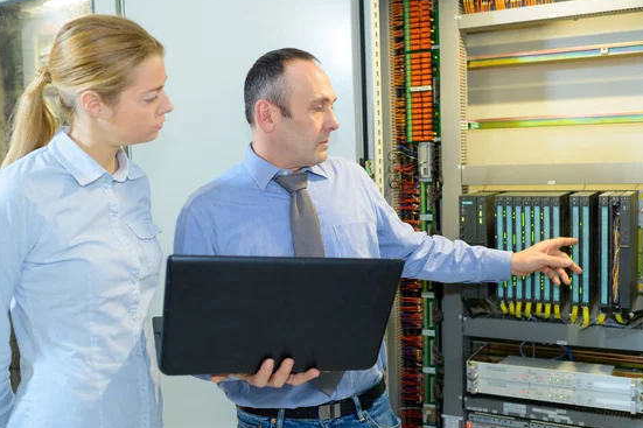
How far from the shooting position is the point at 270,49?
2275 mm

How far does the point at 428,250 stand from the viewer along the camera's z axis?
192cm

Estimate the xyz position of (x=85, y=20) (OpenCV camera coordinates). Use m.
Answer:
(-0.47, -0.39, 1.35)

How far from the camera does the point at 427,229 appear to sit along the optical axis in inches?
101

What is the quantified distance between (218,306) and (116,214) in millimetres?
362

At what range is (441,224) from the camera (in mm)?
2576

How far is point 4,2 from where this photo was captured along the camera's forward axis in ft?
8.83

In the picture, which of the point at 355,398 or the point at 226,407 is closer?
the point at 355,398

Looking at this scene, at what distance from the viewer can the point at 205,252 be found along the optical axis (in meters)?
1.64

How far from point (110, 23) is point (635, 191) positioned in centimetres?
172

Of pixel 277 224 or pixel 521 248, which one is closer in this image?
pixel 277 224

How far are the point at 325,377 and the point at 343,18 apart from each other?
1.17m

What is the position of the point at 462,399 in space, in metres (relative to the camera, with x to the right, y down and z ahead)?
(0.53, 0.69, 2.50)

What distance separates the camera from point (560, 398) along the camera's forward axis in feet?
7.40

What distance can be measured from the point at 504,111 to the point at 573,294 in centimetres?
90

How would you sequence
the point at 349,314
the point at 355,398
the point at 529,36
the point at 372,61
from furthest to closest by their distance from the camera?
the point at 529,36, the point at 372,61, the point at 355,398, the point at 349,314

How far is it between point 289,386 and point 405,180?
48.0 inches

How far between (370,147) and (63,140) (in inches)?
42.0

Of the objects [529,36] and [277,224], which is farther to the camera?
[529,36]

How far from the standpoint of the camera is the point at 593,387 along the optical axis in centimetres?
220

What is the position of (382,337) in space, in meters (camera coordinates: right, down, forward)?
(0.12, 0.24, 1.32)

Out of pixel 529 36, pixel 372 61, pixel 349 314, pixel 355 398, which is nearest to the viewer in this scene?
pixel 349 314

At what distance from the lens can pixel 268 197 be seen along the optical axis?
5.55ft
